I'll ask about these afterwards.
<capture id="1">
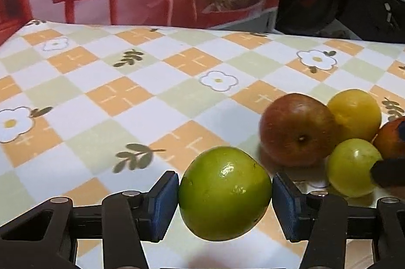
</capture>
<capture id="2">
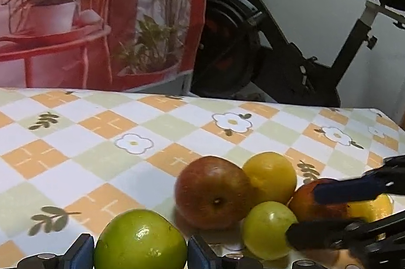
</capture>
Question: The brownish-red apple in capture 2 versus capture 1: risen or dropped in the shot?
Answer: Dropped.

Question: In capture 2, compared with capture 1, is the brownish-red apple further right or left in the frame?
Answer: Left.

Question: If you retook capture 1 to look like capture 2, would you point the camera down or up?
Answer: Up.

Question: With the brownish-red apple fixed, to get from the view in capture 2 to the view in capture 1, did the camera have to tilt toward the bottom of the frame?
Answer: Yes.

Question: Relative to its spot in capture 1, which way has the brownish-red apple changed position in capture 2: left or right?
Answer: Left.

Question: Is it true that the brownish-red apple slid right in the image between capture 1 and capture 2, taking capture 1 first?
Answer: No.

